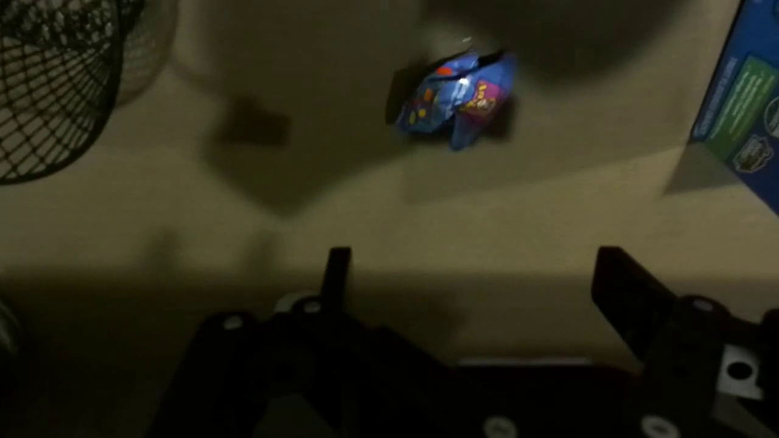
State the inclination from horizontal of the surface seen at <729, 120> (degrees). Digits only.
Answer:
83
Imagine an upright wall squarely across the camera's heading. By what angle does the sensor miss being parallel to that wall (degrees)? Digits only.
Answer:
50
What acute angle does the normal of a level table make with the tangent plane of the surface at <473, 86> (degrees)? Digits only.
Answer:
77
